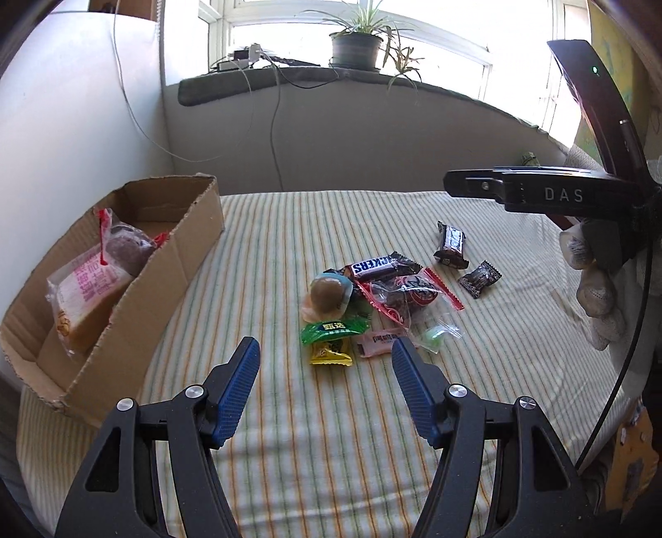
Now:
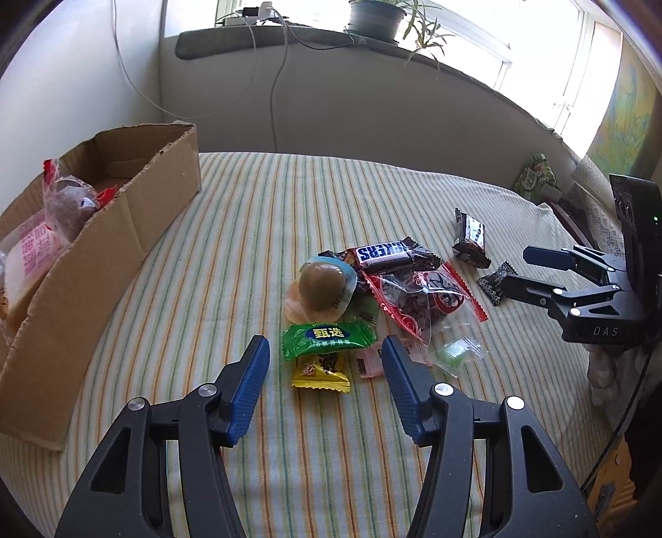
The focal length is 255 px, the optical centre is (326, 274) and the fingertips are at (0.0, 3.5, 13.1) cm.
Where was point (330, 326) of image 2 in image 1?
[335, 322]
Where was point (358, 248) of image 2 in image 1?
[353, 265]
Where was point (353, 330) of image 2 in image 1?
[353, 324]
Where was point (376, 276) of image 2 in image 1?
[367, 283]
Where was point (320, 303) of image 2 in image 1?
[327, 306]
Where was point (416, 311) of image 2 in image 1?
[399, 305]
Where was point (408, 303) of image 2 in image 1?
[394, 301]
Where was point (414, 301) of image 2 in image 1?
[397, 298]
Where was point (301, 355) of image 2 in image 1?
[315, 342]
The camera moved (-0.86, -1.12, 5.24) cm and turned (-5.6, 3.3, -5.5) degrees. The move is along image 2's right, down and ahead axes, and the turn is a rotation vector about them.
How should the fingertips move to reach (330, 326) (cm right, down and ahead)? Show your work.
In image 1: (335, 322)
Lens distortion: small
Without the rotation = (335, 322) rotated by (5.6, -3.3, 5.5) degrees = (317, 297)
Shift in y = 297 - 326 = -29 px
Pixels from centre = 297 - 274 = 23 px
Depth = (focal length * move down - pixels from centre * move ahead) / shift = (255 * (-1.12) - 23 * 5.24) / (-29) = (-285.6 - 120.52) / (-29) = -406.12 / (-29) = 14.0 cm
Right of the camera = (x - centre x) * depth / focal length = (330 - 326) * 14.0 / 255 = 0.2 cm
Down from the camera = (y - centre y) * depth / focal length = (326 - 274) * 14.0 / 255 = 2.9 cm
Offset = (right, down, depth) - fingertips = (0.2, 2.9, 14.0) - (0.0, 3.5, 13.1) = (0.2, -0.6, 0.9) cm
Between the fingers? maybe
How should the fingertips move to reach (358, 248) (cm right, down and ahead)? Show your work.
In image 1: (353, 265)
Lens distortion: small
Without the rotation = (353, 265) rotated by (5.6, -3.3, 5.5) degrees = (340, 242)
Shift in x = 340 - 358 = -18 px
Pixels from centre = 340 - 326 = 14 px
Depth = (focal length * move right - pixels from centre * move ahead) / shift = (255 * (-0.86) - 14 * 5.24) / (-18) = (-219.3 - 73.36) / (-18) = -292.66 / (-18) = 16.3 cm
Right of the camera = (x - centre x) * depth / focal length = (358 - 326) * 16.3 / 255 = 2.0 cm
Down from the camera = (y - centre y) * depth / focal length = (248 - 274) * 16.3 / 255 = -1.7 cm
Offset = (right, down, depth) - fingertips = (2.0, -1.7, 16.3) - (0.0, 3.5, 13.1) = (2.0, -5.2, 3.2) cm
Between the fingers? no
